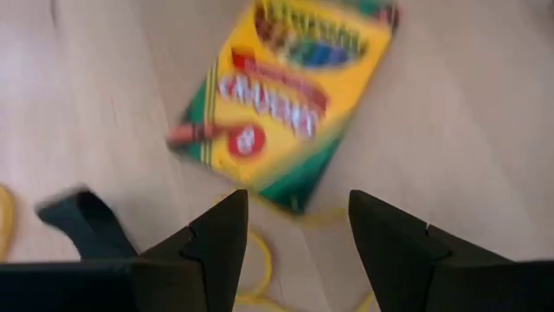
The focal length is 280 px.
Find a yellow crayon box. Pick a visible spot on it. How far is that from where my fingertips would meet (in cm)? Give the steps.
Where the fingertips would meet: pixel (303, 202), depth ≈ 10.9 cm
Yellow crayon box: pixel (260, 128), depth ≈ 12.9 cm
Ahead = object depth - fingertip depth = 12.9 - 10.9 = 2.0 cm
Right of the fingertips ≈ -1.7 cm
Down from the fingertips ≈ -3.0 cm
Total distance = sqrt(ahead^2 + right^2 + down^2) = sqrt(2.0^2 + (-1.7)^2 + (-3.0)^2) = 4.0 cm
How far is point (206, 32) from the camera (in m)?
0.156
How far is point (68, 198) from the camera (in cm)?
12.1
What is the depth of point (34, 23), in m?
0.171
